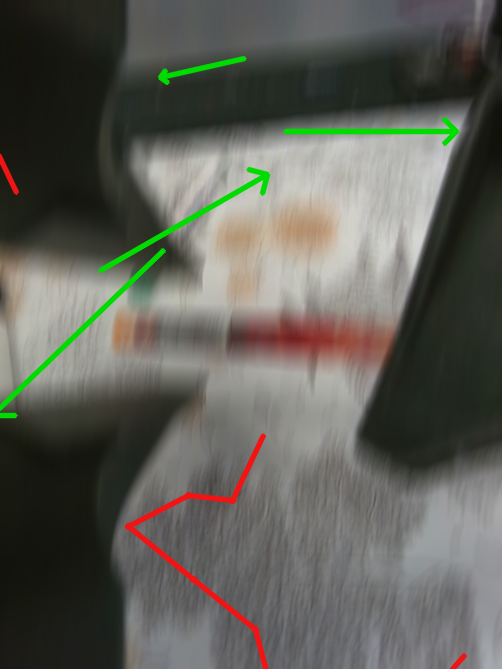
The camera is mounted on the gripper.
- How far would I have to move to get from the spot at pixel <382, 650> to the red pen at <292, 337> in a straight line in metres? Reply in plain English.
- I'd say 0.108 meters.
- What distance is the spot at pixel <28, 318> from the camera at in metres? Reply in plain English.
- That's 0.232 meters.
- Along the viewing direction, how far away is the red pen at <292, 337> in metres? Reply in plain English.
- Close to 0.123 meters.
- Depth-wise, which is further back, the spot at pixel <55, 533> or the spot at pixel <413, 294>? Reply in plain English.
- The spot at pixel <413, 294> is the farther one.
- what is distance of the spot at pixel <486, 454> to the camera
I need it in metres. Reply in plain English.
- 0.084 meters from the camera.
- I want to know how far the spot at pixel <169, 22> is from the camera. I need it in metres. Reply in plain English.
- Depth: 0.484 meters.
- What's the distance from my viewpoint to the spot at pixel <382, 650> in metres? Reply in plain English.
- Looks like 0.133 meters.
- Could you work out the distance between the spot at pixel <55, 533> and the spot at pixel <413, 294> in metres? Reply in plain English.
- About 0.079 meters.
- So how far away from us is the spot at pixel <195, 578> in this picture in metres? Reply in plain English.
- The spot at pixel <195, 578> sits about 0.150 meters away.
